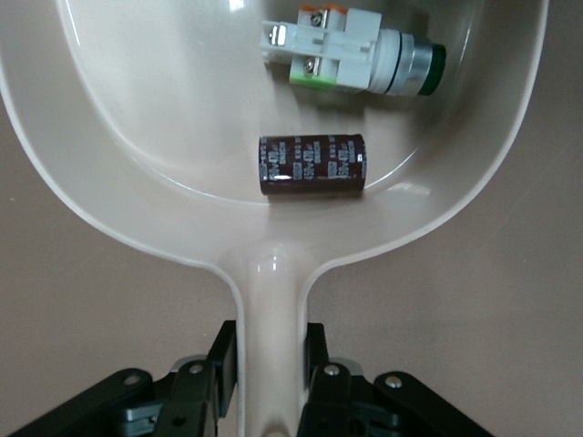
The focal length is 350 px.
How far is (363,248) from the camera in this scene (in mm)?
150

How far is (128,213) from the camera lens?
15.4cm

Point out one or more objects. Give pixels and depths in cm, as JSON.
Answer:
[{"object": "dark maroon cylinder", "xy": [310, 167], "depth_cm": 16.9}, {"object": "white-grey component", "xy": [346, 55], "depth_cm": 16.0}, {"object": "pan", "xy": [137, 136], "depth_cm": 18.0}]

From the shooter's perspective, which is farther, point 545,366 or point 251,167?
point 545,366

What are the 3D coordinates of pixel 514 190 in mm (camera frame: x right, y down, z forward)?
(127, -18, 203)

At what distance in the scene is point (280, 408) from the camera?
0.443ft

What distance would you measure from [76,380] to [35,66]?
19.3cm

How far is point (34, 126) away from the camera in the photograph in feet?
0.459

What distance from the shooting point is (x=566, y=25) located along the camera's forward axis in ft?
0.595

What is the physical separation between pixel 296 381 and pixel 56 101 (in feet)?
0.515

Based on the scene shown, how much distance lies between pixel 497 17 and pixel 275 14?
105mm

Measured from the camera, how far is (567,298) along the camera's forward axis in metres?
0.221

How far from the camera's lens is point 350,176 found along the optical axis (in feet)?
0.555

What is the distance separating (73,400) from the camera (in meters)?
0.100

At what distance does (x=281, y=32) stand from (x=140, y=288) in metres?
0.164

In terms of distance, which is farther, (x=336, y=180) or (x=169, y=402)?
(x=336, y=180)

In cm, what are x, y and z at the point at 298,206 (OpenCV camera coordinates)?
(0.2, -0.8, 18.5)

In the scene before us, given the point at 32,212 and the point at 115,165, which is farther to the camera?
the point at 32,212
